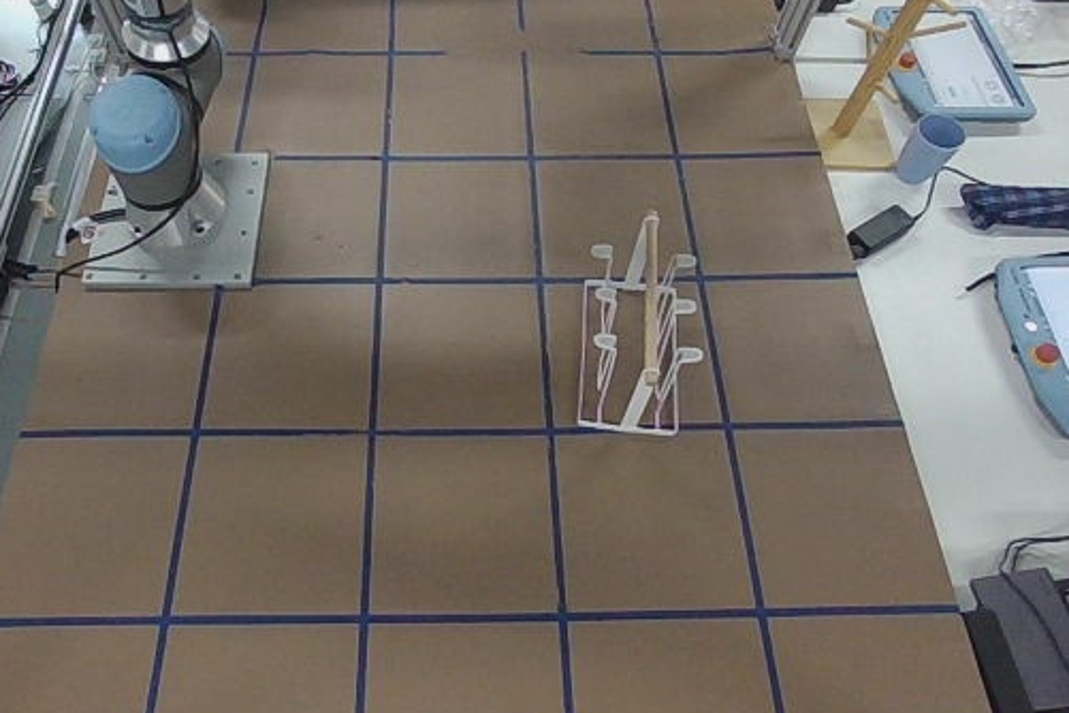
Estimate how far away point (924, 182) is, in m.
1.357
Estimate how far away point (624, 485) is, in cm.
102.6
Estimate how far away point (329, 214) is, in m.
1.247
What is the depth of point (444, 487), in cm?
102.8
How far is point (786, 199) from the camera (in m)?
1.253
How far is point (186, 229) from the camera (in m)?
1.170
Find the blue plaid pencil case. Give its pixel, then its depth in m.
(988, 206), 1.302 m
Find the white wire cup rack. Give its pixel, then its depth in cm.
(626, 363), 110.5 cm
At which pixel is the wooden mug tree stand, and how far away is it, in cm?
(858, 127), 139.7 cm
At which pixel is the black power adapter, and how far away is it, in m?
(895, 220), 1.301 m
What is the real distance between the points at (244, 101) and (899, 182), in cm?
113.8
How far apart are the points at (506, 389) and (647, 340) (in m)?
0.238
